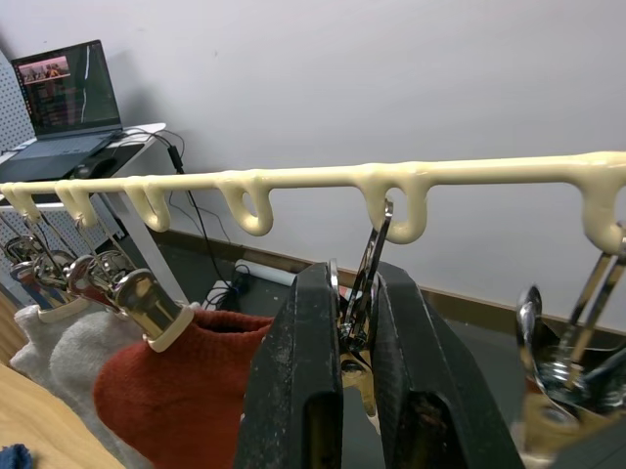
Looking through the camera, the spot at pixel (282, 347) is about 2.7 in away.
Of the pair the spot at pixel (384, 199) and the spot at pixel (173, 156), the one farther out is the spot at pixel (173, 156).
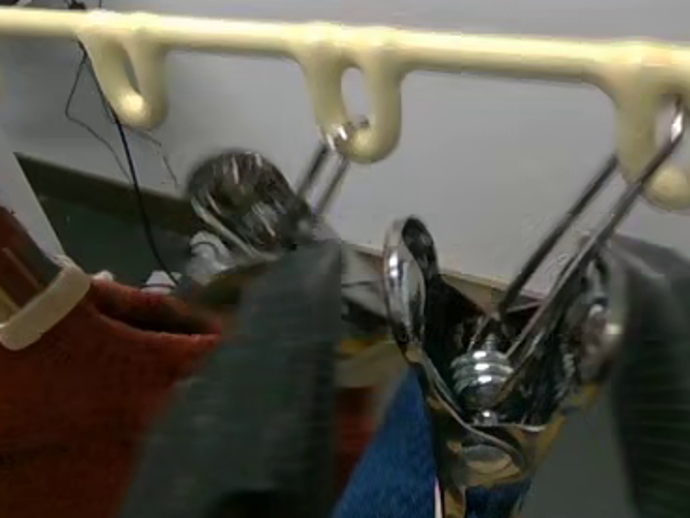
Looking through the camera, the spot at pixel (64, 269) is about 6.9 in away.
